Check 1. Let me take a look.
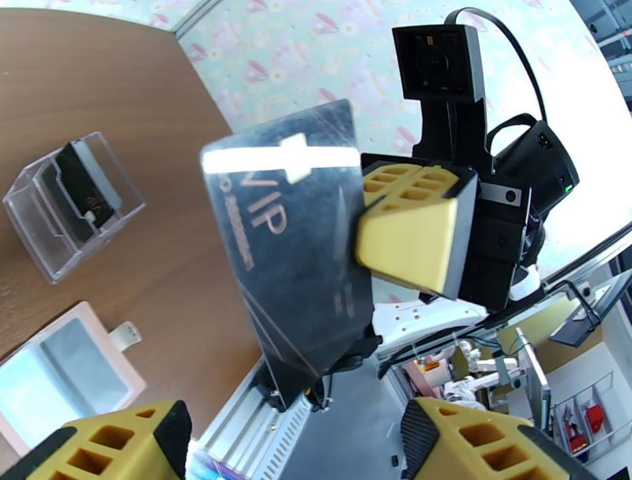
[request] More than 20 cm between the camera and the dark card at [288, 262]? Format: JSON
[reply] {"value": false}
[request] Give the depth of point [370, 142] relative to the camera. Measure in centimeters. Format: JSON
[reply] {"value_cm": 66.0}
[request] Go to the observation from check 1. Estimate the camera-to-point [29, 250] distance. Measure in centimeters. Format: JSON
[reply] {"value_cm": 23.0}
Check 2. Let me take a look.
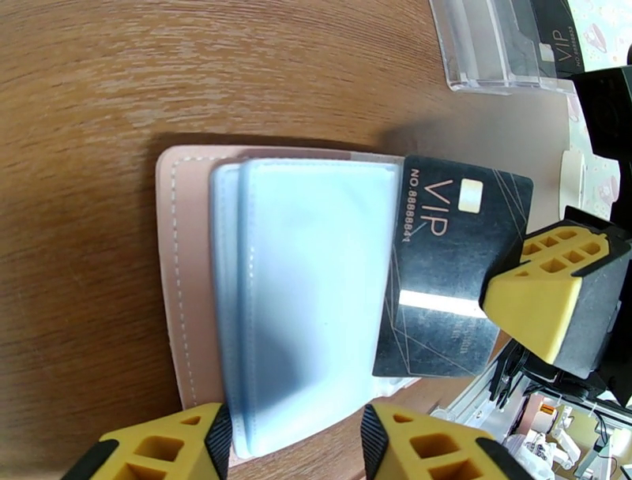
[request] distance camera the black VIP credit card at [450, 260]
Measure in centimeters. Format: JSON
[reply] {"value_cm": 10.5}
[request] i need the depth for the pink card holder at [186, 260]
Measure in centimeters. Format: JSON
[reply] {"value_cm": 7.4}
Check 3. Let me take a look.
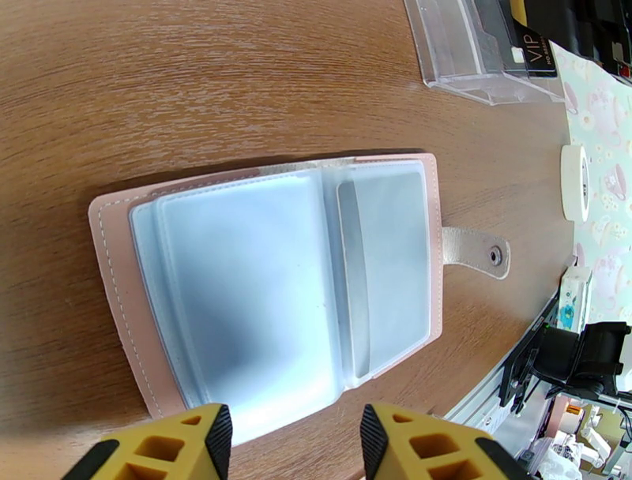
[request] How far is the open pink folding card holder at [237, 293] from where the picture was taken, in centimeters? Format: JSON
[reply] {"value_cm": 10.5}
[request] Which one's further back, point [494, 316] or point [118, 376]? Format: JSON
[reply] {"value": "point [494, 316]"}
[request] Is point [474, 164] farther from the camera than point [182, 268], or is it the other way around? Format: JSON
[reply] {"value": "point [474, 164]"}
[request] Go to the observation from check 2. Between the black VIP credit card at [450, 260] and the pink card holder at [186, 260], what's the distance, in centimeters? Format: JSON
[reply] {"value_cm": 8.4}
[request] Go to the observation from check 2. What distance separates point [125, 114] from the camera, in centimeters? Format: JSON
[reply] {"value_cm": 6.2}
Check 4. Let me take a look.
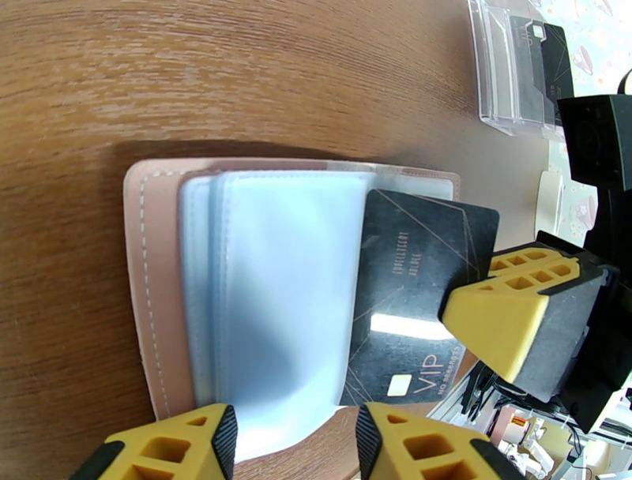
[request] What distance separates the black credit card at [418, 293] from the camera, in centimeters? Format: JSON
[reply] {"value_cm": 11.0}
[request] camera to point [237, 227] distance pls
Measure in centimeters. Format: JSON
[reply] {"value_cm": 7.5}
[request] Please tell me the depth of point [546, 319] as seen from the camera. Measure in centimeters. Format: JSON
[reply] {"value_cm": 8.5}
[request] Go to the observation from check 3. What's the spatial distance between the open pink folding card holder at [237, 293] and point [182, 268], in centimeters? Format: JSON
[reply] {"value_cm": 2.0}
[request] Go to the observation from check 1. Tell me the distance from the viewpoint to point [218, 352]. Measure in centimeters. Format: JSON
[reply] {"value_cm": 38.8}
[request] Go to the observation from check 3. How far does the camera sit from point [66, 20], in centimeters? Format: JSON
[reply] {"value_cm": 6.6}
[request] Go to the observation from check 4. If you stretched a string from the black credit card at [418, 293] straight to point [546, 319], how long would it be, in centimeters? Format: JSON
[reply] {"value_cm": 4.9}
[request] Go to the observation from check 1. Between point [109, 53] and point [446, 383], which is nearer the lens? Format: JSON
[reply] {"value": "point [109, 53]"}
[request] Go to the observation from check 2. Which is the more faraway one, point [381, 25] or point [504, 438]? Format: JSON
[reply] {"value": "point [504, 438]"}
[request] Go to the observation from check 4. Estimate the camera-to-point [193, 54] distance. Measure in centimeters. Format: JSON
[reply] {"value_cm": 6.6}
